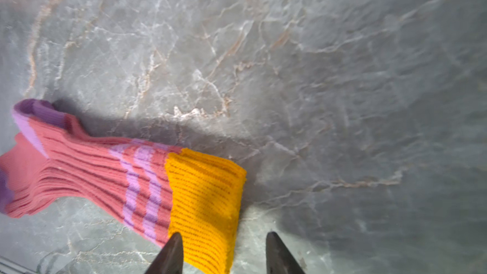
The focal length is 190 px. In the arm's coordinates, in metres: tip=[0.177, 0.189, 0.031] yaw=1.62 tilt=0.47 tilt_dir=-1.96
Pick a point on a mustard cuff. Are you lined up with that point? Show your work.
Mustard cuff: at (203, 200)
Spot straight below the gripper: (231, 230)
Error right in the image ≈ -0.016 m
Error up in the image ≈ 0.015 m
Image right, in the arm's axes = (cos(yaw), sin(yaw)) = (cos(1.62), sin(1.62)) = (-0.049, 0.999)
Image up, in the arm's axes = (-sin(yaw), cos(yaw)) = (-0.999, -0.049)
Move = error right × image right + error up × image up = -0.016 × (-0.049, 0.999) + 0.015 × (-0.999, -0.049) = (-0.014, -0.017) m
Target = tip + move = (0.177, 0.189) + (-0.014, -0.017) = (0.163, 0.172) m
Distance to move = √((-0.014)² + (-0.017)²) = 0.022 m
Lined up (within 0.02 m)? 0.022 ≥ 0.02, so no
